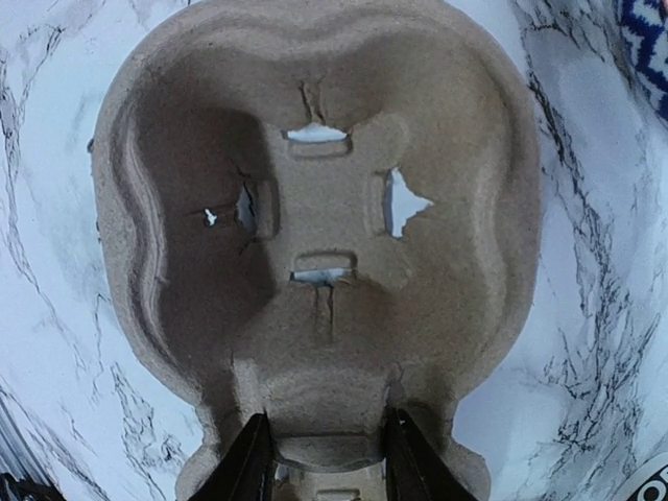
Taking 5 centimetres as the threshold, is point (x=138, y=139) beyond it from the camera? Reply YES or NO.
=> YES
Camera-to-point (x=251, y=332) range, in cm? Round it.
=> 10 centimetres
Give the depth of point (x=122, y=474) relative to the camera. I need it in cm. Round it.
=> 15 centimetres
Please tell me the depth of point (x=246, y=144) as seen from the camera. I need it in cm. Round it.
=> 11 centimetres
